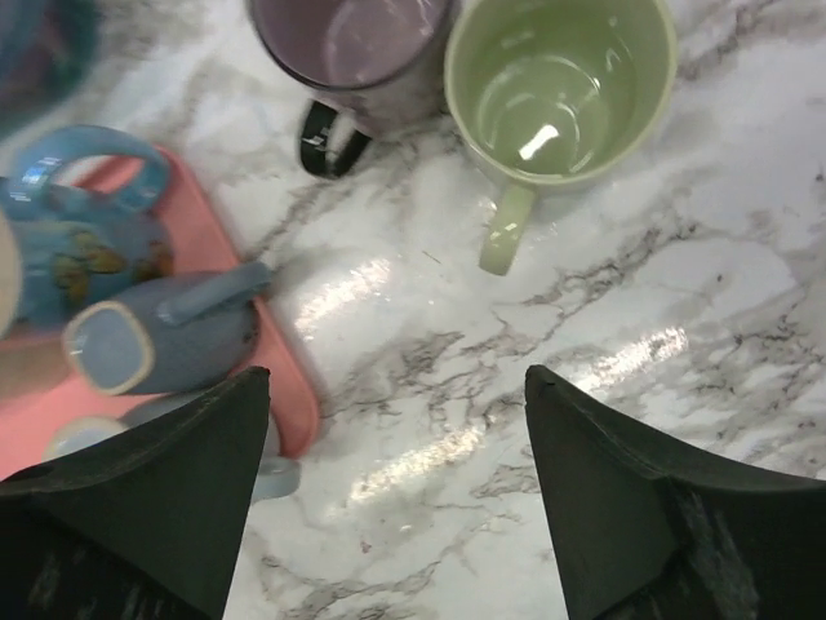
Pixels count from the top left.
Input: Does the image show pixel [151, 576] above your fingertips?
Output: No.
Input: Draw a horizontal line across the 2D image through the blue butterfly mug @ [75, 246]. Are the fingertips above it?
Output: No.
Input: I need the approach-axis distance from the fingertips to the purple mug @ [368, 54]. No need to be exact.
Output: About 0.22 m, forward only.
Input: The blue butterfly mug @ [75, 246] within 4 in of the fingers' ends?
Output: No.
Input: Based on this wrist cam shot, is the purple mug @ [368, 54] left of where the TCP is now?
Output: Yes.
